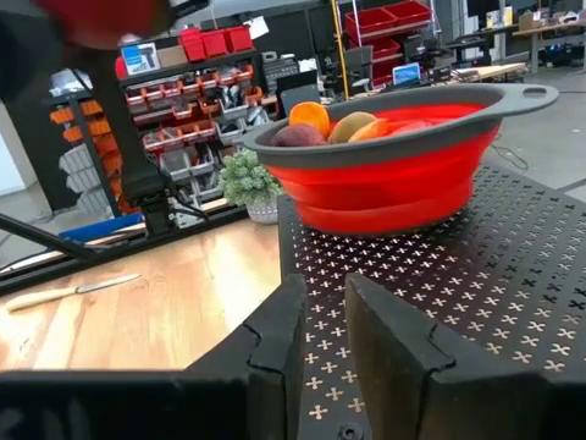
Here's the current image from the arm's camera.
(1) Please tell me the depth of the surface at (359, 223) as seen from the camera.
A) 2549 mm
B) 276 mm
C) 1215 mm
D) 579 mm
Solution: B)
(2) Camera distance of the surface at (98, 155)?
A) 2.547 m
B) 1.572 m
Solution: A)
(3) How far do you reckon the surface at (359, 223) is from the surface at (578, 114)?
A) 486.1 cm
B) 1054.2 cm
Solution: A)
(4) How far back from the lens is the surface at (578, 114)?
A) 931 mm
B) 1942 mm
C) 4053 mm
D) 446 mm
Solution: C)
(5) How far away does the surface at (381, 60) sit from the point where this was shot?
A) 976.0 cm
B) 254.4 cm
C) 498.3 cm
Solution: C)
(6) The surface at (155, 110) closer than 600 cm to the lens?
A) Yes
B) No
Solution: A)
